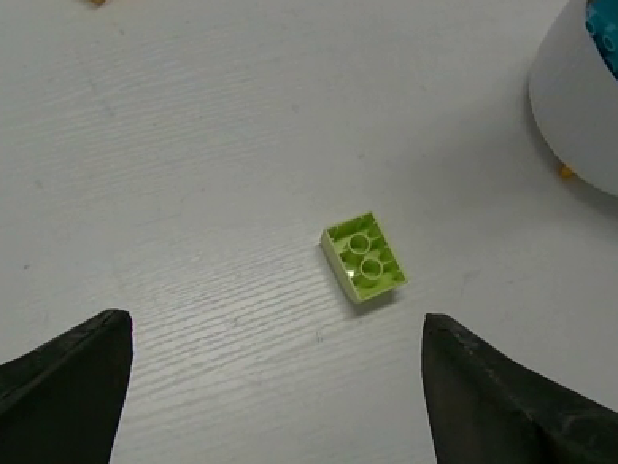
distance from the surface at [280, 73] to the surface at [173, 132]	0.083 meters
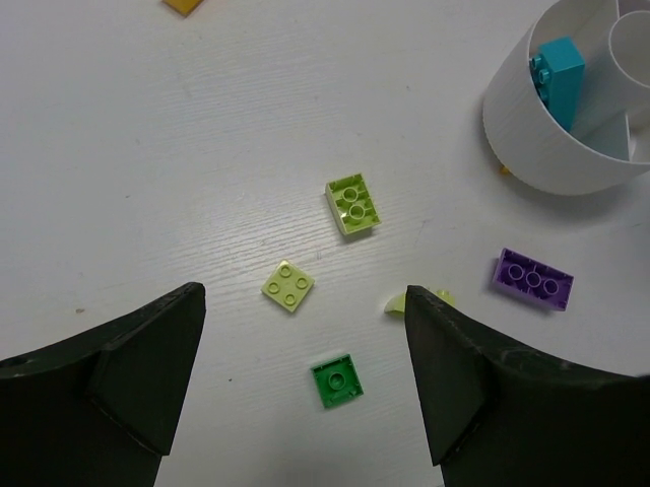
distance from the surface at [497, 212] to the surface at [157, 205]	0.303 meters
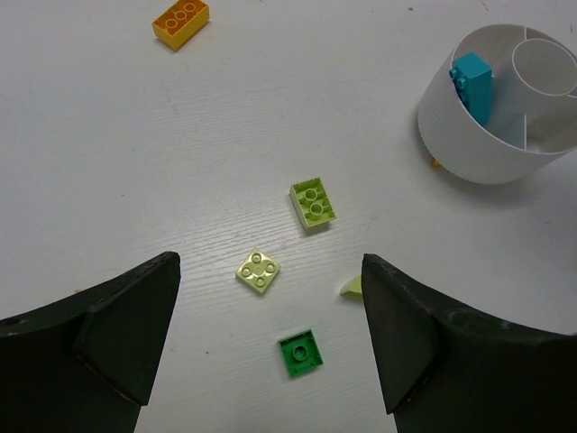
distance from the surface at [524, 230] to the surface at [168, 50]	0.461 meters
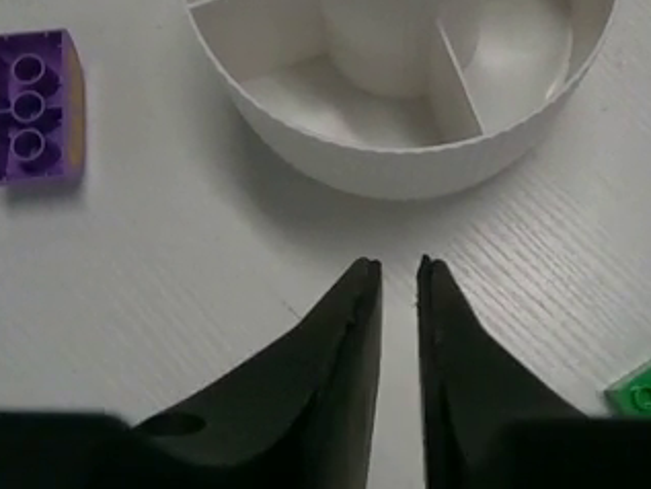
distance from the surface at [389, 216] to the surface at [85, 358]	0.133 meters
